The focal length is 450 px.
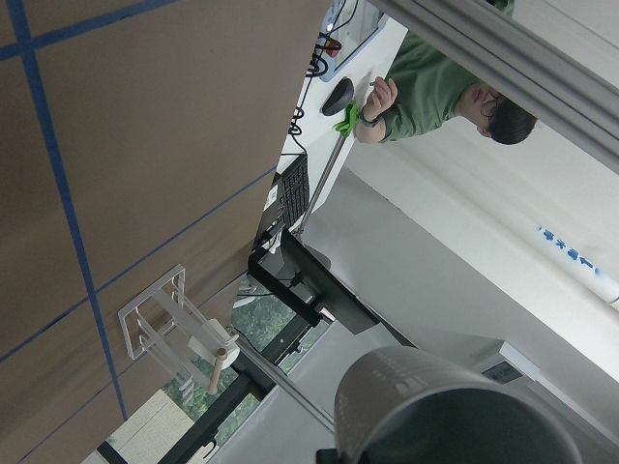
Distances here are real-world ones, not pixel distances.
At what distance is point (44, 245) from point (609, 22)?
2.370 meters

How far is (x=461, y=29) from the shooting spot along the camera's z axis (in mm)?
487

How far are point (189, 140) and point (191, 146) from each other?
1.2cm

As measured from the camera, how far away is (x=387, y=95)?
128.6 cm

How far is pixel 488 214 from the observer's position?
2.528 meters

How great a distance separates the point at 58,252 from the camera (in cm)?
49.3

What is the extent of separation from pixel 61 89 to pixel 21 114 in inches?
1.40

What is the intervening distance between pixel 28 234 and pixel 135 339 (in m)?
0.484

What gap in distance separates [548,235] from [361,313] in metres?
1.780

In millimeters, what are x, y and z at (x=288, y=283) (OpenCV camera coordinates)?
(-65, 149, 1367)

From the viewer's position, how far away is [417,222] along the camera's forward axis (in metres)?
2.405

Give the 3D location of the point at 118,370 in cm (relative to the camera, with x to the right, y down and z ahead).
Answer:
(-39.0, 27.7, 91.4)

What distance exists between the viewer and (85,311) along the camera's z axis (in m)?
0.634

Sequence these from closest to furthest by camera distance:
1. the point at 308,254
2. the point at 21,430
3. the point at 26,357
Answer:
the point at 26,357
the point at 21,430
the point at 308,254

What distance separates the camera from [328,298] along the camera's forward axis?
1223 mm

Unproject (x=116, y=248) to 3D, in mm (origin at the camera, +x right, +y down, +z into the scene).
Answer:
(-252, 19, 586)

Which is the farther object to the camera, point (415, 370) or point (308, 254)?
point (308, 254)

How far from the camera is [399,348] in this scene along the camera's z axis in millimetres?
229

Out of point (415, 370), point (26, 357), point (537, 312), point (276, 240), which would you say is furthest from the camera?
point (537, 312)

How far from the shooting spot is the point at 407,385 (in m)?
0.187

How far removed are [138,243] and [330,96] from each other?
681 millimetres

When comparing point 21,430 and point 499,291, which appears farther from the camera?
point 499,291

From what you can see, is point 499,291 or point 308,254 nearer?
point 308,254
